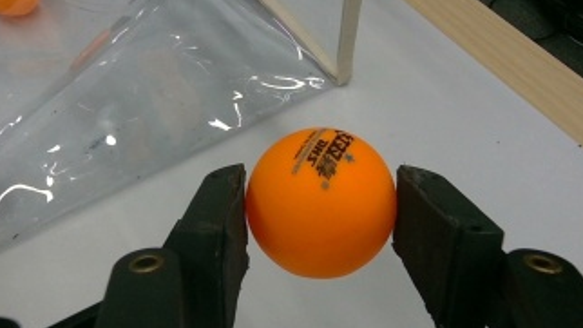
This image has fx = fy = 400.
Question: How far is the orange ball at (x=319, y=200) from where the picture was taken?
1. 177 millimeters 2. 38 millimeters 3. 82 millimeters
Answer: 3. 82 millimeters

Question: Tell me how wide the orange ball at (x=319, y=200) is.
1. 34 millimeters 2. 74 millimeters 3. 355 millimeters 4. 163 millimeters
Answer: 1. 34 millimeters

